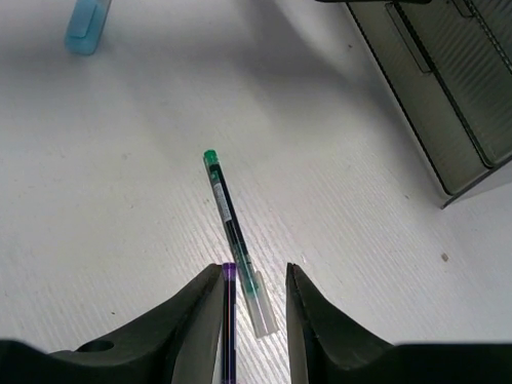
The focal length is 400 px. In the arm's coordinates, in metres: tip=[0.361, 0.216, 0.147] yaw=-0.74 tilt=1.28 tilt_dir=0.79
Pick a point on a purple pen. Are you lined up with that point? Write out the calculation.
Purple pen: pixel (228, 349)
Spot straight below the gripper: (231, 326)
Offset right in the picture: about -0.001 m
Offset up in the picture: about -0.015 m
Picture right, in the arm's axes = (cos(yaw), sin(yaw)) = (cos(-0.74), sin(-0.74)) = (0.738, -0.674)
Picture up, in the arm's axes = (-sin(yaw), cos(yaw)) = (0.674, 0.738)
Move = offset right * picture right + offset up * picture up = -0.001 * (0.738, -0.674) + (-0.015) * (0.674, 0.738) = (-0.011, -0.010) m
New position = tip + move = (0.361, 0.216) + (-0.011, -0.010) = (0.350, 0.206) m
Length of the move = sqrt((-0.011)^2 + (-0.010)^2) = 0.015 m
Lined up (within 0.02 m)? 0.015 < 0.02, so yes
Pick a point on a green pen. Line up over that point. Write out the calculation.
Green pen: pixel (251, 279)
Spot straight below the gripper: (231, 326)
Offset right in the picture: about 0.012 m
Offset up in the picture: about 0.031 m
Picture right, in the arm's axes = (cos(yaw), sin(yaw)) = (cos(-0.74), sin(-0.74)) = (0.738, -0.674)
Picture up, in the arm's axes = (-sin(yaw), cos(yaw)) = (0.674, 0.738)
Move = offset right * picture right + offset up * picture up = 0.012 * (0.738, -0.674) + 0.031 * (0.674, 0.738) = (0.030, 0.015) m
New position = tip + move = (0.361, 0.216) + (0.030, 0.015) = (0.391, 0.231) m
Length of the move = sqrt(0.030^2 + 0.015^2) = 0.034 m
Lined up to begin with (within 0.02 m)? 0.034 >= 0.02, so no
